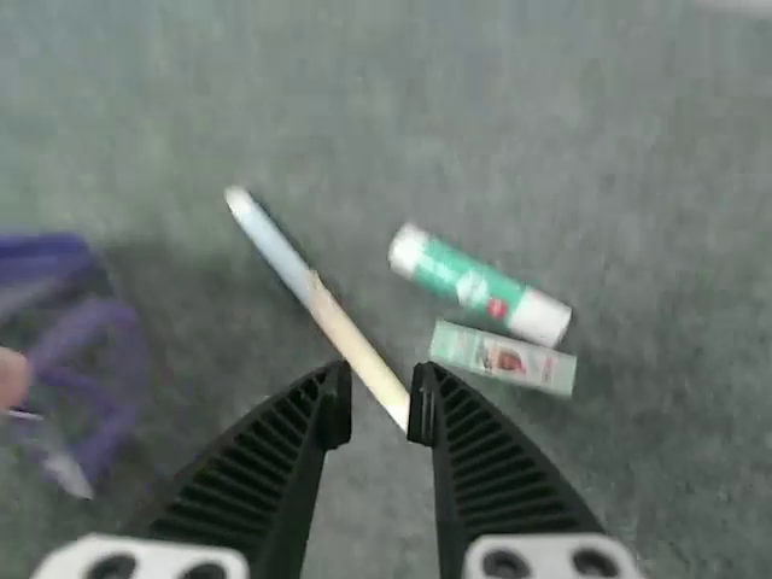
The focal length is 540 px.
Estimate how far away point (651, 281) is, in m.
0.25
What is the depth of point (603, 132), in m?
0.29
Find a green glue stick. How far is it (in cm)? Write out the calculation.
Position in the image: (477, 286)
Edge pixels: (467, 309), (489, 266)
Size in the image = sqrt((489 - 467)**2 + (309 - 266)**2) = 48 px
True size ~ 2.1 cm
Depth = focal length * true size / size in the image = 540 * 2.1 / 48 = 23.6 cm
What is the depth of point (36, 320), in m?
0.25
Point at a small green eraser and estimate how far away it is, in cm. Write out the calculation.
Position in the image: (503, 357)
Edge pixels: (432, 339), (574, 378)
Size in the image = sqrt((574 - 432)**2 + (378 - 339)**2) = 147 px
True size ~ 6.0 cm
Depth = focal length * true size / size in the image = 540 * 6.0 / 147 = 22.0 cm
